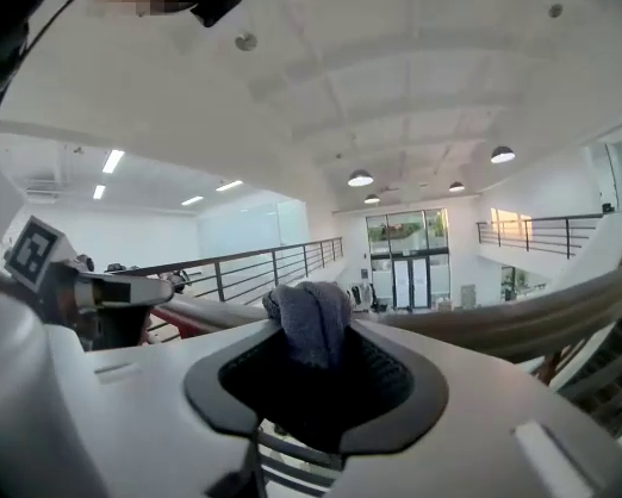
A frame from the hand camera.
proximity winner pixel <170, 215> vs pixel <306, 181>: pixel <306, 181>
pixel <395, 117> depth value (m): 2.85
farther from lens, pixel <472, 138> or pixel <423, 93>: pixel <472, 138>
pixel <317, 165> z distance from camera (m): 5.03
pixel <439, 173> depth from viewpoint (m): 5.32
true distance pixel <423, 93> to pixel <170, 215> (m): 8.37
